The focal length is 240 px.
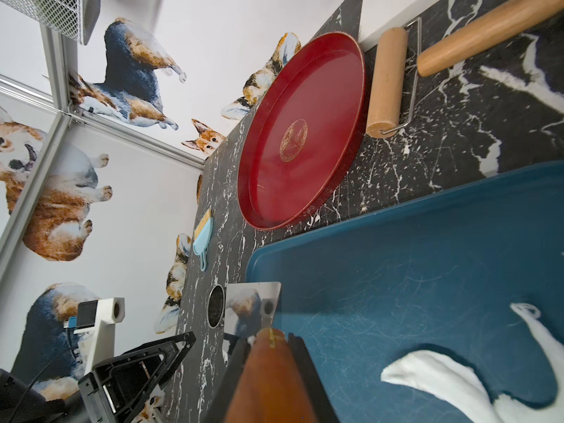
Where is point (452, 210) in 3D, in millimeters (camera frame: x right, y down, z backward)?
(133, 0, -192)

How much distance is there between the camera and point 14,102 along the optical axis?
1.998 feet

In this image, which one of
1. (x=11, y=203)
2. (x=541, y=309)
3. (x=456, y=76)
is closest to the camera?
(x=541, y=309)

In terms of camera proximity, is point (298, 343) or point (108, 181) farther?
point (108, 181)

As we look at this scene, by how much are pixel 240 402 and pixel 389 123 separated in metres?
0.248

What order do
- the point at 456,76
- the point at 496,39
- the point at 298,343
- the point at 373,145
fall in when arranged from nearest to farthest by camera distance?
the point at 298,343 < the point at 496,39 < the point at 456,76 < the point at 373,145

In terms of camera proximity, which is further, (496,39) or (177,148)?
(177,148)

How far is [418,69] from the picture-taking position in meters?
0.233

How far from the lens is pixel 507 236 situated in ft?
0.536

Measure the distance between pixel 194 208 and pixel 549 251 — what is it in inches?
33.80

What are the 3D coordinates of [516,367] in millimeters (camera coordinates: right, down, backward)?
(137, 86, -145)

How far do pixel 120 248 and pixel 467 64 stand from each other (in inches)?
32.59

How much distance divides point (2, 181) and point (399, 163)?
0.882 meters

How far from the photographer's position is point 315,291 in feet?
0.921

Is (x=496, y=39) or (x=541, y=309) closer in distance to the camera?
(x=541, y=309)

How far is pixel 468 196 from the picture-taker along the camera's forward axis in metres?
0.185

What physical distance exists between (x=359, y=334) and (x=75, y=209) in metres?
0.781

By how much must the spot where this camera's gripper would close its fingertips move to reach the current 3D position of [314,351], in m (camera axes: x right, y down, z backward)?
(0.039, 0.091, -0.164)

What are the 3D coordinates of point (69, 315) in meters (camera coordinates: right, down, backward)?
(-0.548, 0.250, -0.579)

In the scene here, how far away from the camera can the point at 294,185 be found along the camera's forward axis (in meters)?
0.377

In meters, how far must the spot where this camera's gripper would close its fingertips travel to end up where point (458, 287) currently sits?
0.154

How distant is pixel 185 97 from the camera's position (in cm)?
64.3

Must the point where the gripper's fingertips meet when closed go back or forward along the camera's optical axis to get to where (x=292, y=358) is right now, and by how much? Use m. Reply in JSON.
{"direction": "back", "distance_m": 0.019}

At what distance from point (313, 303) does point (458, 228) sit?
16.1 centimetres

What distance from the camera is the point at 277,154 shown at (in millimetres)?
451

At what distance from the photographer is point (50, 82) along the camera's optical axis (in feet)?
1.862

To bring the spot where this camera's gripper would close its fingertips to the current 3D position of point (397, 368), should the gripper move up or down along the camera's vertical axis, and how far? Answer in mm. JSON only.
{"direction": "down", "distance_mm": 58}
